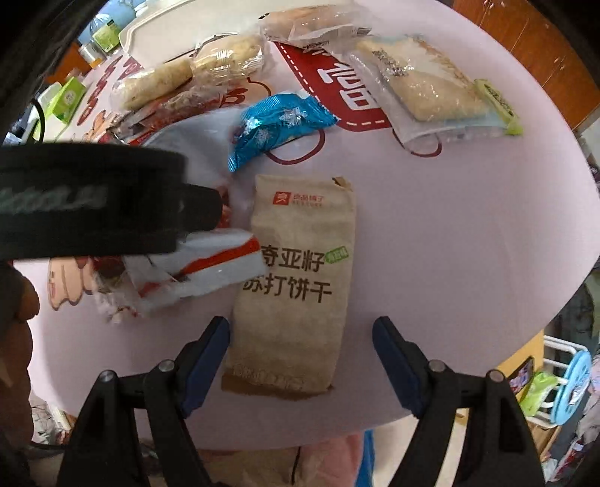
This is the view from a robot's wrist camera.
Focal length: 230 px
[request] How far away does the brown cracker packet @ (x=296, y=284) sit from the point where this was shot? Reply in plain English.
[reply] Along the camera's viewing axis, the brown cracker packet @ (x=296, y=284) is 11.3 cm out.
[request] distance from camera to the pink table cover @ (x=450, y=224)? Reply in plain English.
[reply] The pink table cover @ (x=450, y=224) lies at roughly 12.5 cm from the camera.
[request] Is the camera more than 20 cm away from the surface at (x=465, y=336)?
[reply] Nope.
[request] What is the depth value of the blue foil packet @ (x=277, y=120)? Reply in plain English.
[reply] Measured from the camera, the blue foil packet @ (x=277, y=120) is 12.0 cm away.
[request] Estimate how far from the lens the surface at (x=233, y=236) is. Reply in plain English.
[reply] The scene depth at the surface at (x=233, y=236) is 9.9 cm.
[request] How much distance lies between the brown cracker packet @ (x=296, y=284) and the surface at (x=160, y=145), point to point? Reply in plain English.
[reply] The actual distance between the brown cracker packet @ (x=296, y=284) and the surface at (x=160, y=145) is close to 9.5 cm.
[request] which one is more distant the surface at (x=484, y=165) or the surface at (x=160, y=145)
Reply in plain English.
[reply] Of the two, the surface at (x=484, y=165) and the surface at (x=160, y=145), the farther is the surface at (x=484, y=165).
